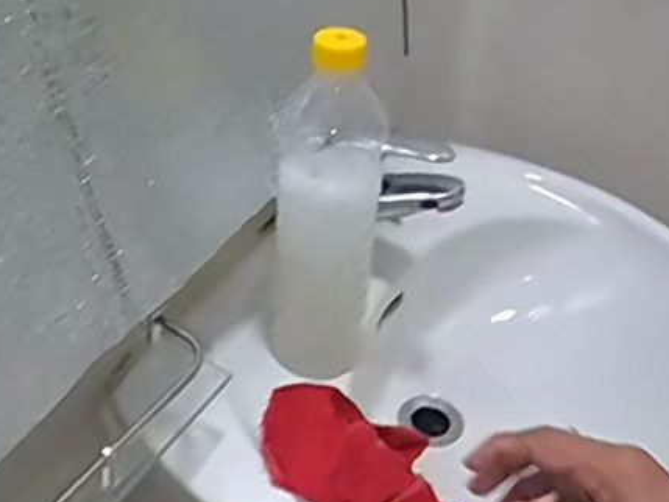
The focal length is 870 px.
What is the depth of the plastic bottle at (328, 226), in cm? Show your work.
Edge pixels: (337, 27), (322, 380)
Actual size ≈ 25.4 cm
Size in pixels = √((337 − 322)² + (380 − 27)²) = 353 px
Distance = focal length × actual size ÷ size in pixels = 870 × 25.4 ÷ 353 = 62.6 cm
